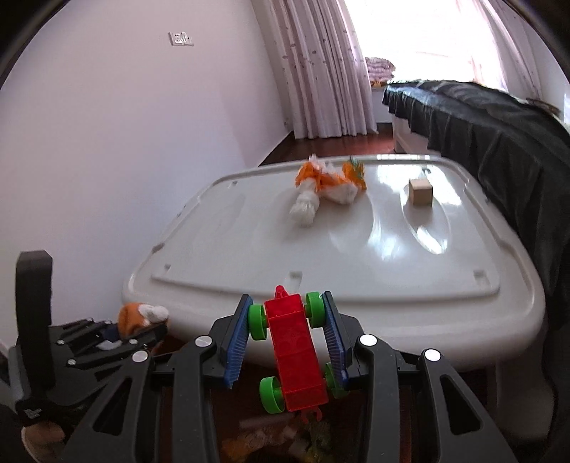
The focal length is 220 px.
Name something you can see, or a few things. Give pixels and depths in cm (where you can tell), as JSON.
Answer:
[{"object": "white wall", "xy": [107, 142]}, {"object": "small wooden cube", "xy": [420, 192], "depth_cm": 28.3}, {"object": "black cover", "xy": [498, 128]}, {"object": "sock", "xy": [140, 315], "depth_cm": 16.1}]

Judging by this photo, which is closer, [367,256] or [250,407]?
[367,256]

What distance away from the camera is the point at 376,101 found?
1623mm

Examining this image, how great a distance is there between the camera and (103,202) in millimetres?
452

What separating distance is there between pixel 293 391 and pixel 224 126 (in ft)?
3.963

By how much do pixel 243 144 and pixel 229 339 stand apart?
1326mm

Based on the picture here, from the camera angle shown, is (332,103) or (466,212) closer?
(466,212)

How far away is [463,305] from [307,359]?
0.183m

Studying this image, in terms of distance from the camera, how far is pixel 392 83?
0.994m

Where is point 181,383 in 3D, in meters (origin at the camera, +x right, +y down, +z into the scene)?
(-0.033, 0.042, 0.052)

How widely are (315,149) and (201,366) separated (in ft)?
6.192

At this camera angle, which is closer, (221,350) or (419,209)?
(221,350)

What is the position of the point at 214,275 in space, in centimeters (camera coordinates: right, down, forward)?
(-9.9, 3.9, 28.6)

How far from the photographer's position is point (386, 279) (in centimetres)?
21.7

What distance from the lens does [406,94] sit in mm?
680

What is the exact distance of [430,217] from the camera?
27.3 cm

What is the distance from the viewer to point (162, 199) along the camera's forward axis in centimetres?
68.6

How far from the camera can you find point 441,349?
0.138 metres
